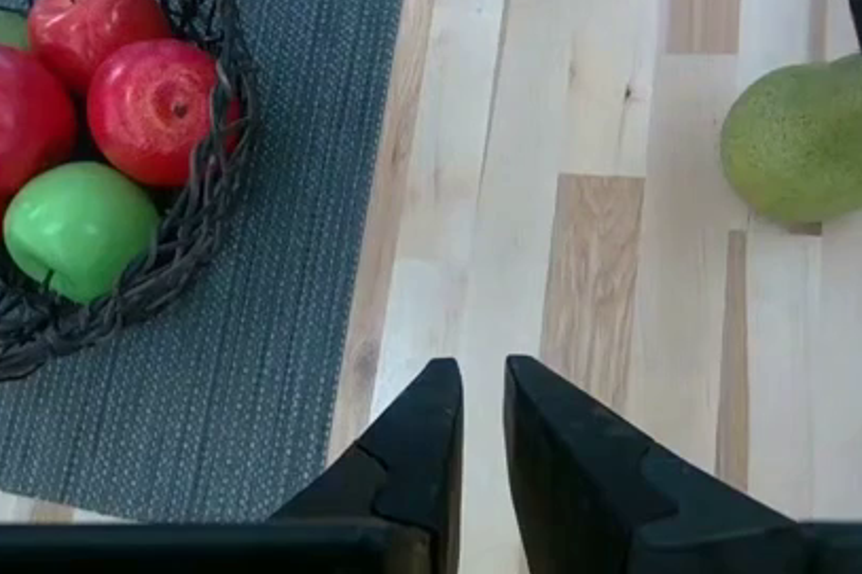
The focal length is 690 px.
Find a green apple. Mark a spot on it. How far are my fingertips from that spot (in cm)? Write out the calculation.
Where the fingertips would meet: pixel (478, 389), depth ≈ 11.0 cm
Green apple: pixel (81, 219), depth ≈ 36.1 cm
Forward = object depth - fingertip depth = 36.1 - 11.0 = 25.1 cm
Right of the fingertips ≈ -18.6 cm
Down from the fingertips ≈ -4.6 cm
Straight-line distance = √(forward² + right² + down²) = √(25.1² + (-18.6)² + (-4.6)²) = 31.6 cm
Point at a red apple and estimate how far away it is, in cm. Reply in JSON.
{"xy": [96, 15], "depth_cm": 39.0}
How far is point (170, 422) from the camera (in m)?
0.409
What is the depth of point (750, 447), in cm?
33.2
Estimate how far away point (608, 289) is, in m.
0.365
